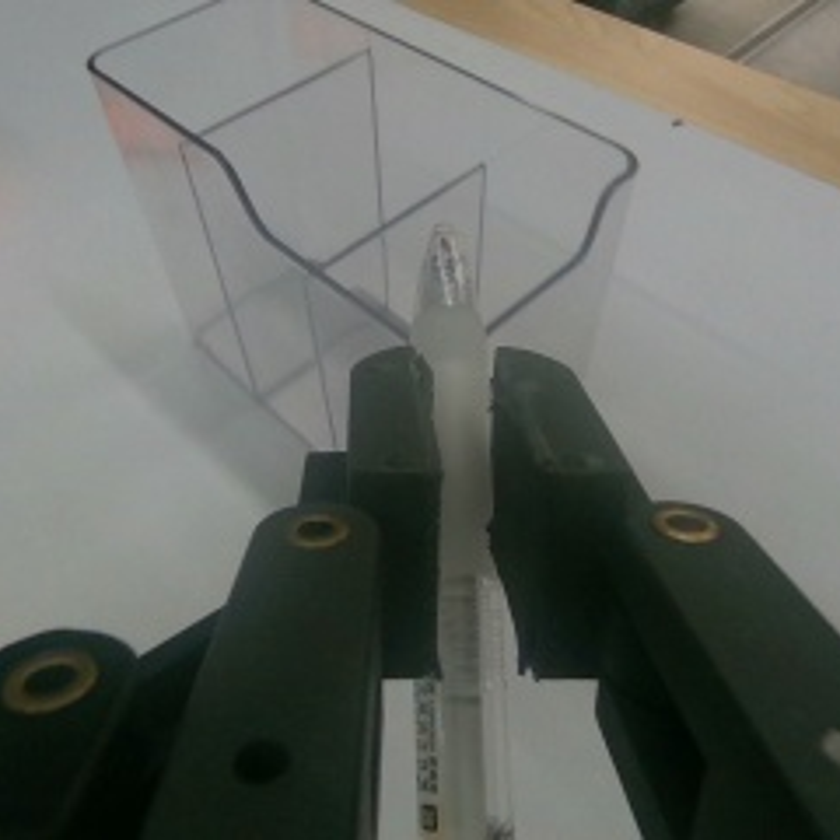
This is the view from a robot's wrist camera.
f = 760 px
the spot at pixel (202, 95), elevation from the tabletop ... 8.1 centimeters.
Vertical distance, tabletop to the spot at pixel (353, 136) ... 6.9 centimeters.
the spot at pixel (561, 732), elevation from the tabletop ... 0.0 centimeters.
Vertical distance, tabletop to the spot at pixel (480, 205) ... 7.0 centimeters.
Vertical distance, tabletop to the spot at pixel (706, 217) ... 0.0 centimeters.
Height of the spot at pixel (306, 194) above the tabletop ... 5.4 centimeters.
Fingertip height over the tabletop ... 10.1 centimeters.
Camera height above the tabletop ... 19.5 centimeters.
